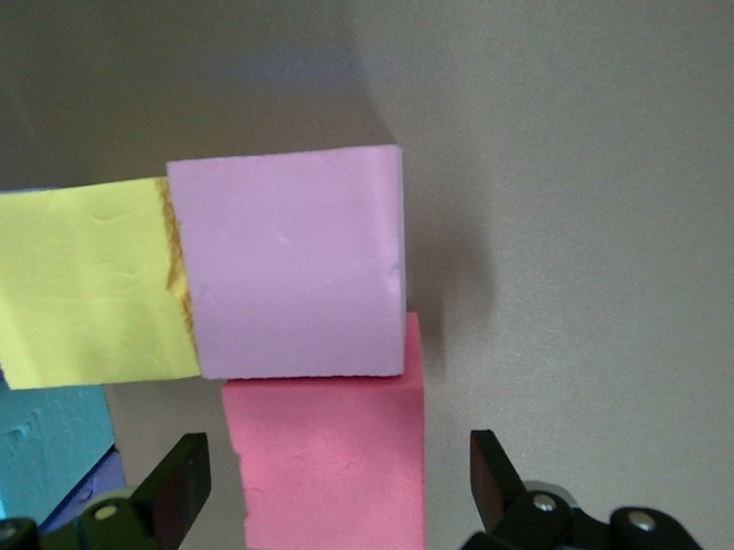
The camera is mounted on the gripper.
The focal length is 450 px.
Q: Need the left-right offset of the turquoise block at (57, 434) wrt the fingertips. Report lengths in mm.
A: left 112
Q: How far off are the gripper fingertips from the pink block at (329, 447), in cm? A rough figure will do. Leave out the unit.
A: 3
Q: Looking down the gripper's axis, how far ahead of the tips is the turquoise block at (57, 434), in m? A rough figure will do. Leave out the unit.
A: 0.01
